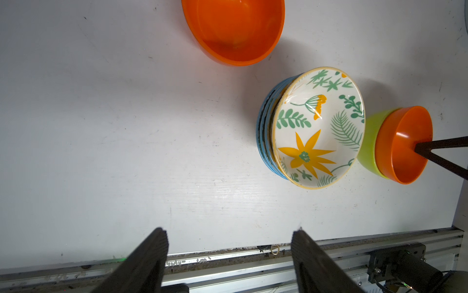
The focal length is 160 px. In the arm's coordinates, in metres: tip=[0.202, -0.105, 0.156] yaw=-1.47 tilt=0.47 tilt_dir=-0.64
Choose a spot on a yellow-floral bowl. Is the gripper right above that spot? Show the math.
Yellow-floral bowl: at (319, 120)
Spot straight below the gripper: (197, 168)
Error right in the picture ≈ 0.155 m
Error up in the picture ≈ 0.062 m
Picture right, in the arm's axes = (cos(yaw), sin(yaw)) = (cos(-1.47), sin(-1.47)) = (0.101, -0.995)
Picture up, in the arm's axes = (-sin(yaw), cos(yaw)) = (0.995, 0.101)
Move = error right × picture right + error up × picture up = 0.155 × (0.101, -0.995) + 0.062 × (0.995, 0.101) = (0.077, -0.148) m
Target = tip + move = (0.202, -0.105) + (0.077, -0.148) = (0.279, -0.253) m
Distance to move = √(0.077² + (-0.148)²) = 0.167 m
Lined up (within 0.02 m)? 0.167 ≥ 0.02, so no
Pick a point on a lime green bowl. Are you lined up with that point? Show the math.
Lime green bowl: at (366, 156)
Spot straight below the gripper: (197, 168)
Error right in the picture ≈ 0.266 m
Error up in the picture ≈ 0.008 m
Picture right, in the arm's axes = (cos(yaw), sin(yaw)) = (cos(-1.47), sin(-1.47)) = (0.101, -0.995)
Picture up, in the arm's axes = (-sin(yaw), cos(yaw)) = (0.995, 0.101)
Move = error right × picture right + error up × picture up = 0.266 × (0.101, -0.995) + 0.008 × (0.995, 0.101) = (0.035, -0.264) m
Target = tip + move = (0.202, -0.105) + (0.035, -0.264) = (0.237, -0.369) m
Distance to move = √(0.035² + (-0.264)²) = 0.266 m
Lined up (within 0.02 m)? 0.266 ≥ 0.02, so no
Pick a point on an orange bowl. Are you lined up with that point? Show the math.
Orange bowl: at (236, 28)
Spot straight below the gripper: (197, 168)
Error right in the picture ≈ 0.053 m
Error up in the picture ≈ 0.173 m
Picture right, in the arm's axes = (cos(yaw), sin(yaw)) = (cos(-1.47), sin(-1.47)) = (0.101, -0.995)
Picture up, in the arm's axes = (-sin(yaw), cos(yaw)) = (0.995, 0.101)
Move = error right × picture right + error up × picture up = 0.053 × (0.101, -0.995) + 0.173 × (0.995, 0.101) = (0.177, -0.035) m
Target = tip + move = (0.202, -0.105) + (0.177, -0.035) = (0.379, -0.140) m
Distance to move = √(0.177² + (-0.035)²) = 0.180 m
Lined up (within 0.02 m)? 0.180 ≥ 0.02, so no
